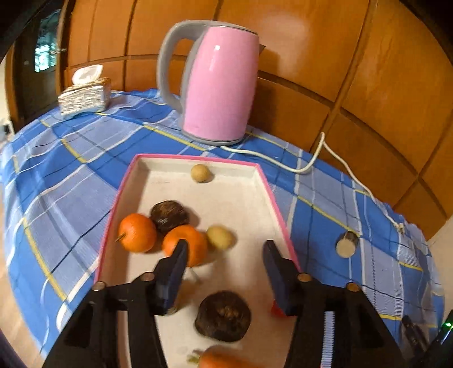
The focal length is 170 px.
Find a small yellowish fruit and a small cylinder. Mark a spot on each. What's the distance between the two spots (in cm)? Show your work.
Small yellowish fruit: pixel (219, 237), depth ≈ 17.1 cm
Small cylinder: pixel (347, 243), depth ≈ 20.6 cm
Gap in the image plane ≈ 19.0 cm
Depth gap = 20.6 − 17.1 = 3.5 cm
Distance = √(gap in the image plane² + depth gap²) = √(19.0² + 3.5²) = 19.3 cm
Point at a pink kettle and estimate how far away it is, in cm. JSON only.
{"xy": [218, 85], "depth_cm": 24.5}
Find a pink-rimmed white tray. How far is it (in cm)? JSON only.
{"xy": [136, 173], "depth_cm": 21.5}
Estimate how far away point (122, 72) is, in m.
0.48
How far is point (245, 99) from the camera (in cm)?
28.0
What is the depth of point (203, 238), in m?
0.15
